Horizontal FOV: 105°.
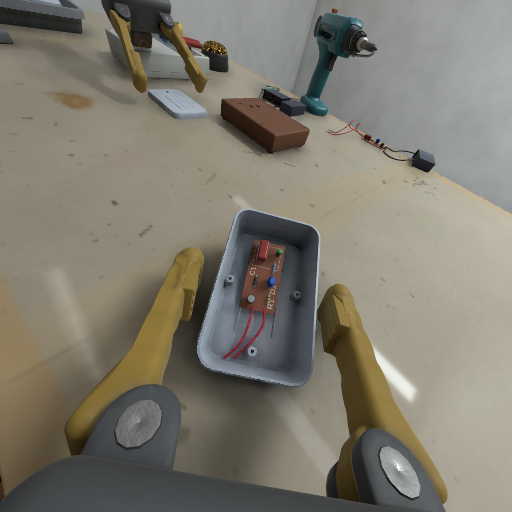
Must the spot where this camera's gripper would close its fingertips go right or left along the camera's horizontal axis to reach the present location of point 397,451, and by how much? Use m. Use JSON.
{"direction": "right", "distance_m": 0.033}

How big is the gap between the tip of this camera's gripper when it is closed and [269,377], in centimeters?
5.5

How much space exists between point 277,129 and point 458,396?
0.34 metres

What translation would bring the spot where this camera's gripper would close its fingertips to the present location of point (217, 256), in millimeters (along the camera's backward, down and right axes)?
(-29, -19, -38)

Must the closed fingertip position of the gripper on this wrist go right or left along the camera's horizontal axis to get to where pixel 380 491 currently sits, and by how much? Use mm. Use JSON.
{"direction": "right", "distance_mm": 23}

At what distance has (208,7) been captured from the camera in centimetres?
167.6

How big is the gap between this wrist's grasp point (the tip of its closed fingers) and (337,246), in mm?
108

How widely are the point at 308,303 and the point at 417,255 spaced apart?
0.18 metres

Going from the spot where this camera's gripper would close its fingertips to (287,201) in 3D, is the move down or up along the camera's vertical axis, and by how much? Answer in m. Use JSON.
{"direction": "up", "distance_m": 0.084}

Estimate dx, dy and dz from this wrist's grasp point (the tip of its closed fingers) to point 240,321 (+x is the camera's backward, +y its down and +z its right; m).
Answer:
(0.006, 0.024, -0.015)

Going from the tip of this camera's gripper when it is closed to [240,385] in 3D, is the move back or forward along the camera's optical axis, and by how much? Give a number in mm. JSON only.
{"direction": "back", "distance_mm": 21}

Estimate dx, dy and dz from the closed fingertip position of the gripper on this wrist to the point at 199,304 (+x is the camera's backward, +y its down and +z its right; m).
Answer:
(-0.002, 0.014, -0.045)

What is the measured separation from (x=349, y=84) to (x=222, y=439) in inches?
130.67

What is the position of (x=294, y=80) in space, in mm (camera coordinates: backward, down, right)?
(-2768, -2505, 549)

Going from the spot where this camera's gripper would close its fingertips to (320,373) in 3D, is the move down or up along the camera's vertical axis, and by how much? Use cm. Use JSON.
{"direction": "down", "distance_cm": 5.7}

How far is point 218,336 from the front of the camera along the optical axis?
12.2 centimetres

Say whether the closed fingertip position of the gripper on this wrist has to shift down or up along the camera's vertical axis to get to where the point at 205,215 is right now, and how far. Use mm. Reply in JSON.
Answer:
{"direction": "up", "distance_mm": 59}

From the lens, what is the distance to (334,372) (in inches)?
5.04

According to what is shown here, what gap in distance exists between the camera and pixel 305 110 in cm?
46.4

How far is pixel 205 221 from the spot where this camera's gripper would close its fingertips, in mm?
90
